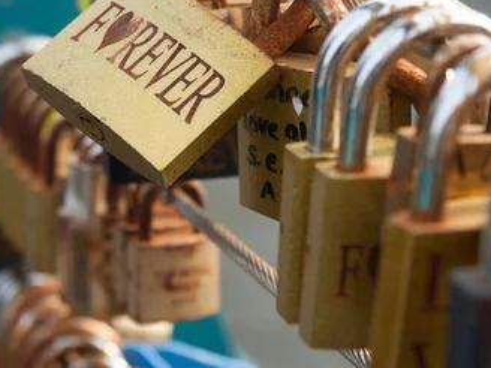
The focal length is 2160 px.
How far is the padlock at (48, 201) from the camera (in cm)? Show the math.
Opposite edges: (61, 116), (32, 271)
True size ≈ 4.6 cm
Size in the image = √((61 − 32)² + (271 − 116)²) = 158 px
Depth = focal length × true size / size in the image = 2160 × 4.6 / 158 = 62.9 cm
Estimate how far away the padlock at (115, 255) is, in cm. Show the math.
Opposite edges: (119, 184), (114, 314)
True size ≈ 3.6 cm
Size in the image = √((119 − 114)² + (314 − 184)²) = 130 px
Depth = focal length × true size / size in the image = 2160 × 3.6 / 130 = 59.8 cm
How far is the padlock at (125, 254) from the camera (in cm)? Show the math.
Opposite edges: (143, 182), (117, 310)
True size ≈ 3.5 cm
Size in the image = √((143 − 117)² + (310 − 182)²) = 131 px
Depth = focal length × true size / size in the image = 2160 × 3.5 / 131 = 57.7 cm
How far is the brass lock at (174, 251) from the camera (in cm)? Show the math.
Opposite edges: (179, 183), (179, 322)
True size ≈ 3.6 cm
Size in the image = 322 − 183 = 139 px
Depth = focal length × true size / size in the image = 2160 × 3.6 / 139 = 55.9 cm
